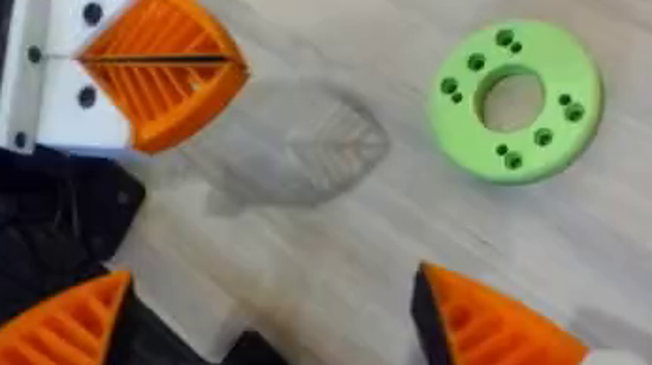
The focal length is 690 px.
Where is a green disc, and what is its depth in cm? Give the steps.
Position in the image: (521, 47)
Endpoints: (459, 45), (572, 158)
Span in the image = √((572 − 459)² + (158 − 45)²) = 160 px
Real span ≈ 8.9 cm
Depth = focal length × real span / span in the image = 690 × 8.9 / 160 = 38.4 cm
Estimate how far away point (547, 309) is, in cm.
38.3
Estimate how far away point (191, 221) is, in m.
0.50
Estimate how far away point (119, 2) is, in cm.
29.8
